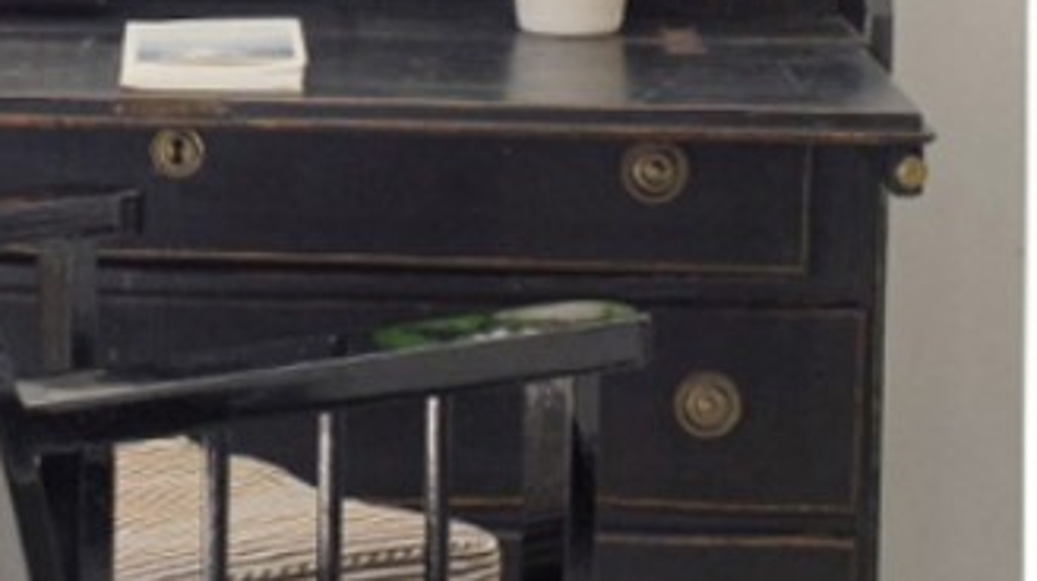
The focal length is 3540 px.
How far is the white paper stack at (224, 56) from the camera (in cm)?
331.4
